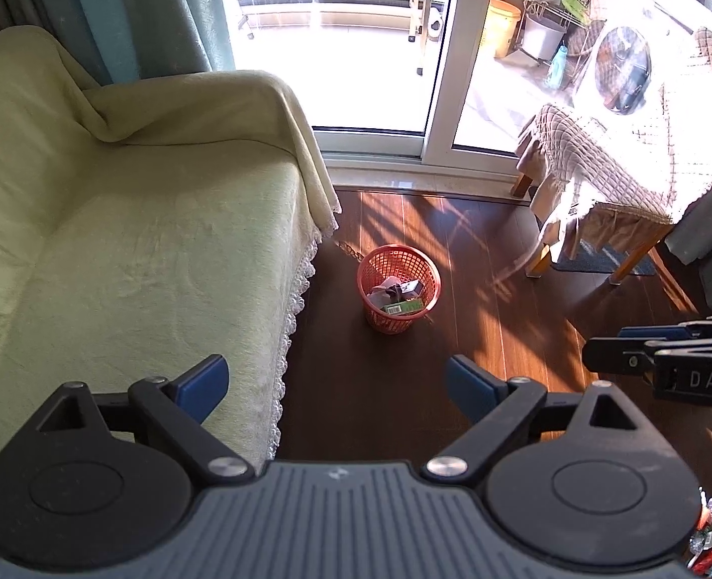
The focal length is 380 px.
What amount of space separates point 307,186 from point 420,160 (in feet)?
1.840

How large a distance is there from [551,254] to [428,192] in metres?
0.492

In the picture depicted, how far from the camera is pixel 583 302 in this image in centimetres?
111.6

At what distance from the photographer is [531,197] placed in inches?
50.99

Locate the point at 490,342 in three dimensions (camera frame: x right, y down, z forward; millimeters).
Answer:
(381, 152, 1036)

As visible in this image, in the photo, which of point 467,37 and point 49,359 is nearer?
point 49,359

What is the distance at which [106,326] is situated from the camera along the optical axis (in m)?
0.570

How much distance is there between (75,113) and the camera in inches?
25.81

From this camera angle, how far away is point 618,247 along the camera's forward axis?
906mm

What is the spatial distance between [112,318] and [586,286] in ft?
4.422

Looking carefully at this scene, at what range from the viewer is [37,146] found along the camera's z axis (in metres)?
0.558

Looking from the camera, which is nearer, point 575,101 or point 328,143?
point 328,143

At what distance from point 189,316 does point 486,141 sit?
1156 mm

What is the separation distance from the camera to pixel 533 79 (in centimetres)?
180.2

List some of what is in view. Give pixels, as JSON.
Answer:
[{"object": "orange mesh plastic basket", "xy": [398, 295]}]

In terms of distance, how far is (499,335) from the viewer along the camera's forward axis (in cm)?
104.6

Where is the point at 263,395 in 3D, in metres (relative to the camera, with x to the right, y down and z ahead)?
(-0.155, 0.180, 0.621)

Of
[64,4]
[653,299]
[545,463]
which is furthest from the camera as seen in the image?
[653,299]
